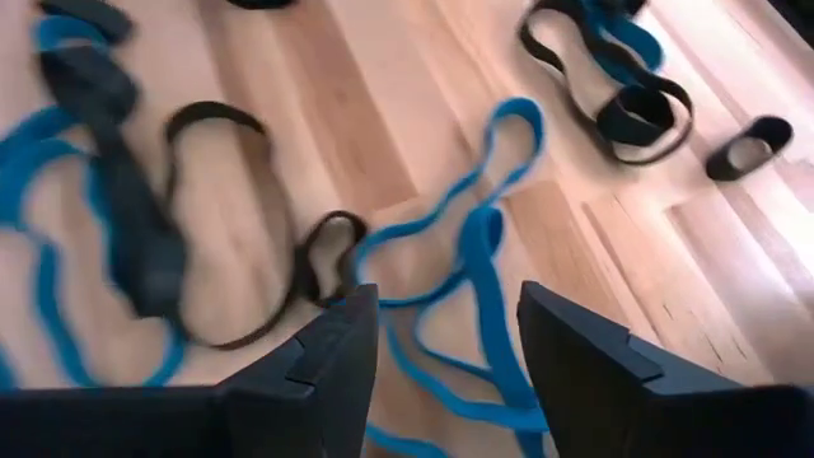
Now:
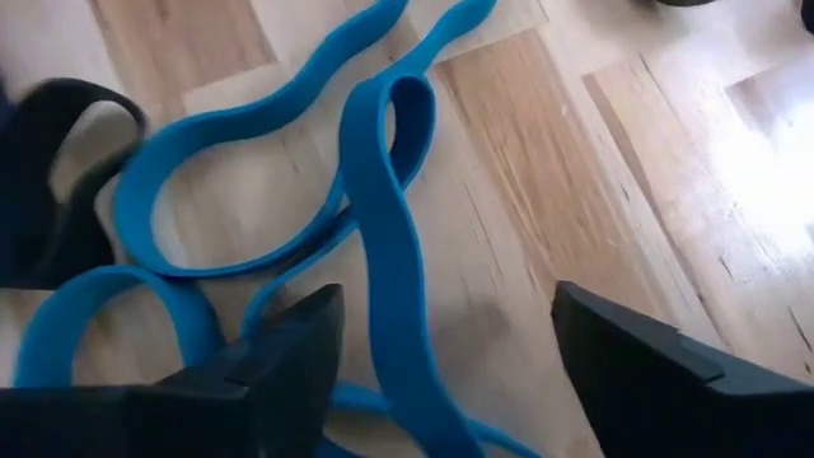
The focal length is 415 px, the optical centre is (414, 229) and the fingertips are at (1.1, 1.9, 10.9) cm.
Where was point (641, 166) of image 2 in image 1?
[616, 253]
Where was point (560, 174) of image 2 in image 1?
[570, 258]
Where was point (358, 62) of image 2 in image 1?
[460, 200]
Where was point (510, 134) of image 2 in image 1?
[542, 236]
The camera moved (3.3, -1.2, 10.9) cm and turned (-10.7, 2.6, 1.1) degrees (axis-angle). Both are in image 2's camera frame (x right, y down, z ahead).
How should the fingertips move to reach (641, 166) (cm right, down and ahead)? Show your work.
In image 1: (616, 253)
Lens distortion: small
Corrected for the turn = (616, 253) rotated by (10.7, -2.6, -1.1) degrees = (594, 172)
Parallax in x = 594 − 641 = -47 px
Pixels from centre = 594 − 414 = 180 px
Depth = (focal length × move right − pixels from centre × move ahead) ÷ parallax = (415 × 3.3 − 180 × 10.9) ÷ (-47) = (1369.5 − 1962) ÷ (-47) = -592.5 ÷ (-47) = 12.6 cm
Right of the camera = (x − centre x) × depth ÷ focal length = (641 − 414) × 12.6 ÷ 415 = 6.9 cm
Down from the camera = (y − centre y) × depth ÷ focal length = (166 − 229) × 12.6 ÷ 415 = -1.9 cm
From the fingertips = (right, down, depth) − fingertips = (6.9, -1.9, 12.6) − (1.1, 1.9, 10.9) = (5.8, -3.8, 1.7) cm
Would the fingertips close on that exact spot? no
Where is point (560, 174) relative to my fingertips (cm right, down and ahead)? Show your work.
In image 1: (570, 258)
Lens distortion: small, but there's too little parallax to triangulate reliably
Depth ≈ 12.7 cm
Right of the camera = (x − centre x) × depth ÷ focal length = (560 − 414) × 12.7 ÷ 415 = 4.5 cm
Down from the camera = (y − centre y) × depth ÷ focal length = (174 − 229) × 12.7 ÷ 415 = -1.7 cm
From the fingertips = (right, down, depth) − fingertips = (4.5, -1.7, 12.7) − (1.1, 1.9, 10.9) = (3.4, -3.6, 1.8) cm
Would the fingertips close on that exact spot? no
